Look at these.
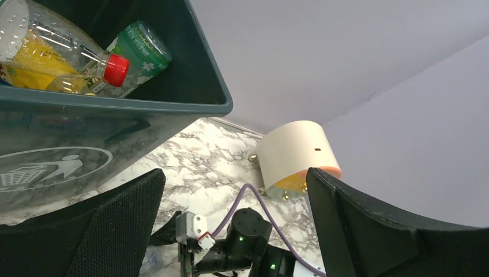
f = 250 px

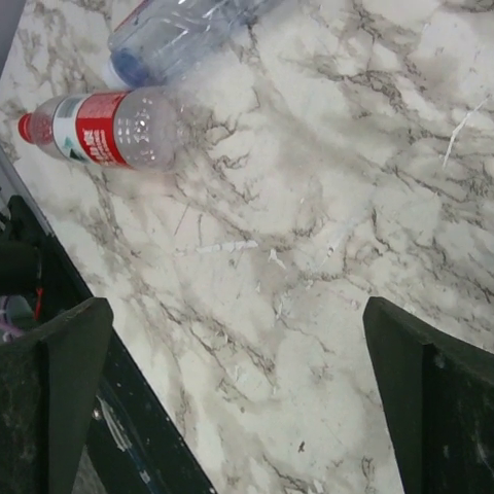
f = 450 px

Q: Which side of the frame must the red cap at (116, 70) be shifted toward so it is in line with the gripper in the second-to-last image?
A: right
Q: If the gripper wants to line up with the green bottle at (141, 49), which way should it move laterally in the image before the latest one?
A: left
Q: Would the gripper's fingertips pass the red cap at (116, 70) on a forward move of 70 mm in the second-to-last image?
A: No
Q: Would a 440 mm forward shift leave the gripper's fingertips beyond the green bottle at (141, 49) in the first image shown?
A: Yes
